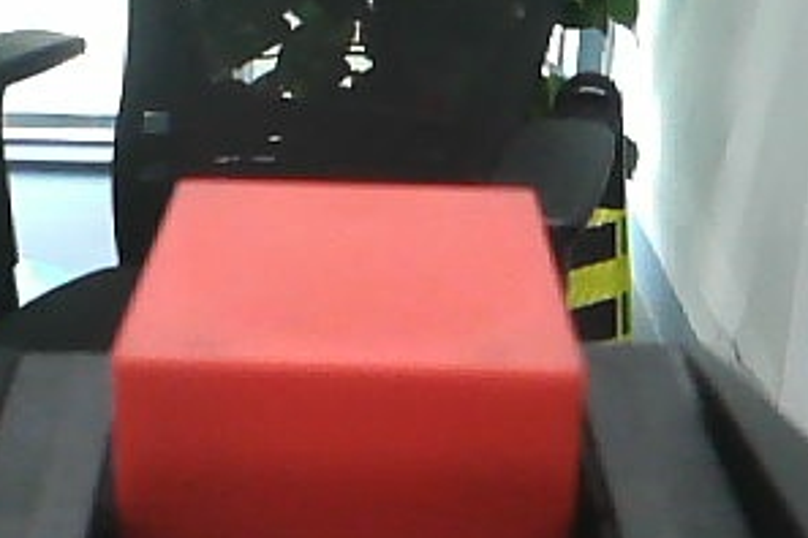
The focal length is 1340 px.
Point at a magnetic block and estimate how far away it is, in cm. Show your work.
Location: (349, 362)
Edges: (115, 456), (574, 470)
Apparent span = √((574 - 115)² + (470 - 456)²) = 459 px
Actual span ≈ 2.9 cm
Depth = focal length × actual span / apparent span = 1340 × 2.9 / 459 = 8.5 cm
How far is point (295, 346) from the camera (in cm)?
8.4
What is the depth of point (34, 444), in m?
0.089
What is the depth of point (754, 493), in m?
0.084
